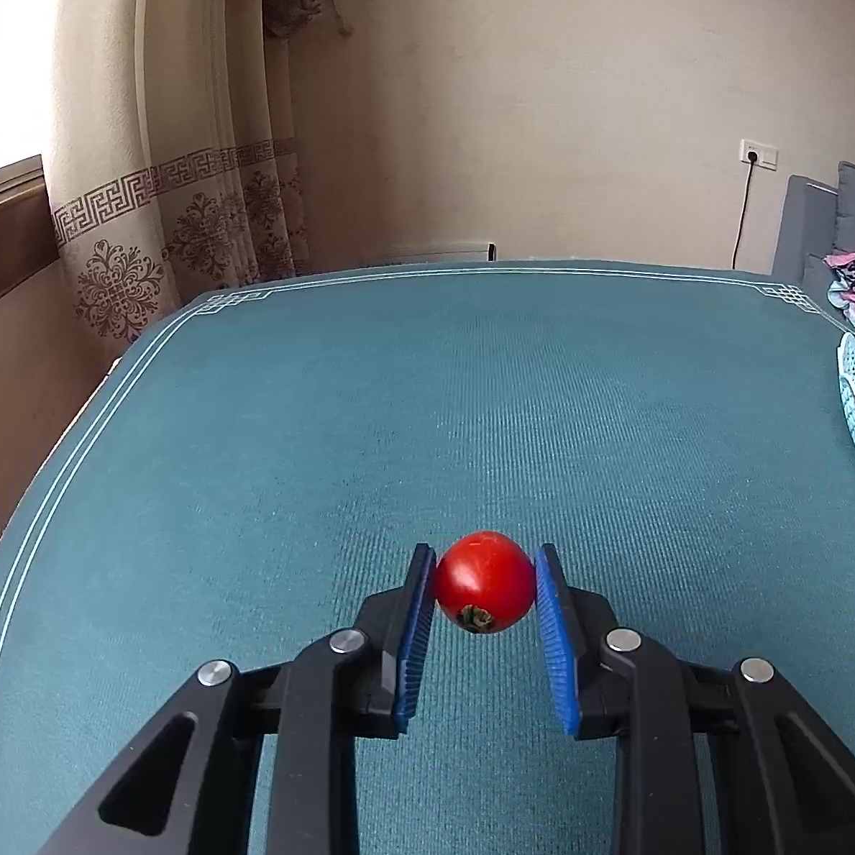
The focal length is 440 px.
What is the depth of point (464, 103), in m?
1.008
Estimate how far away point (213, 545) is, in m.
0.182
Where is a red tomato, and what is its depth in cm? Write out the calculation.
Pixel: (484, 581)
Opposite edges: (447, 551), (523, 614)
Apparent size = √((523 − 447)² + (614 − 551)²) = 99 px
True size ≈ 2.7 cm
Depth = focal length × true size / apparent size = 440 × 2.7 / 99 = 12.0 cm
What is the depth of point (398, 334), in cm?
32.5
